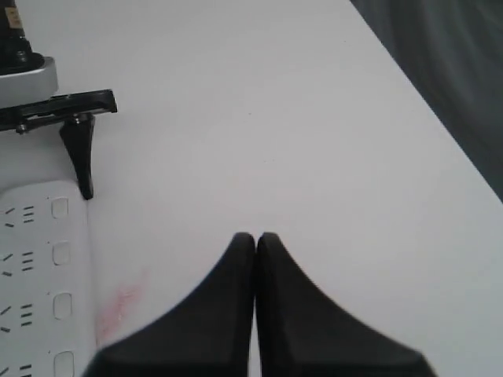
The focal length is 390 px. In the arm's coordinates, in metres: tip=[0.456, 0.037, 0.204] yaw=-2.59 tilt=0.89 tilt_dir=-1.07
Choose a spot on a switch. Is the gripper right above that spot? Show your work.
Switch: at (64, 298)
Spot straight below the gripper: (227, 355)
Gap right in the picture: about -0.125 m
Gap up in the picture: about 0.035 m
Picture right, in the arm's axes = (cos(yaw), sin(yaw)) = (cos(-2.59), sin(-2.59)) = (-0.852, -0.524)
Picture up, in the arm's axes = (-sin(yaw), cos(yaw)) = (0.524, -0.852)
Move = gap right * picture right + gap up * picture up = -0.125 * (-0.852, -0.524) + 0.035 * (0.524, -0.852) = (0.125, 0.036) m
New position = tip + move = (0.456, 0.037) + (0.125, 0.036) = (0.581, 0.073) m
Distance to move = sqrt(0.125^2 + 0.036^2) = 0.130 m
Lined up (within 0.02 m)? 0.130 >= 0.02, so no
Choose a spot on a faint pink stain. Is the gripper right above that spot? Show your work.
Faint pink stain: at (126, 298)
Spot straight below the gripper: (227, 355)
Gap right in the picture: about -0.086 m
Gap up in the picture: about 0.043 m
Picture right, in the arm's axes = (cos(yaw), sin(yaw)) = (cos(-2.59), sin(-2.59)) = (-0.852, -0.524)
Picture up, in the arm's axes = (-sin(yaw), cos(yaw)) = (0.524, -0.852)
Move = gap right * picture right + gap up * picture up = -0.086 * (-0.852, -0.524) + 0.043 * (0.524, -0.852) = (0.096, 0.008) m
New position = tip + move = (0.456, 0.037) + (0.096, 0.008) = (0.552, 0.045) m
Distance to move = sqrt(0.096^2 + 0.008^2) = 0.096 m
Lined up (within 0.02 m)? 0.096 >= 0.02, so no
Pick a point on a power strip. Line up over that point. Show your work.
Power strip: at (48, 338)
Spot straight below the gripper: (227, 355)
Gap right in the picture: about -0.130 m
Gap up in the picture: about 0.007 m
Picture right, in the arm's axes = (cos(yaw), sin(yaw)) = (cos(-2.59), sin(-2.59)) = (-0.852, -0.524)
Picture up, in the arm's axes = (-sin(yaw), cos(yaw)) = (0.524, -0.852)
Move = gap right * picture right + gap up * picture up = -0.130 * (-0.852, -0.524) + 0.007 * (0.524, -0.852) = (0.114, 0.062) m
New position = tip + move = (0.456, 0.037) + (0.114, 0.062) = (0.570, 0.099) m
Distance to move = sqrt(0.114^2 + 0.062^2) = 0.130 m
Already lined up (within 0.02 m)? 0.130 >= 0.02, so no
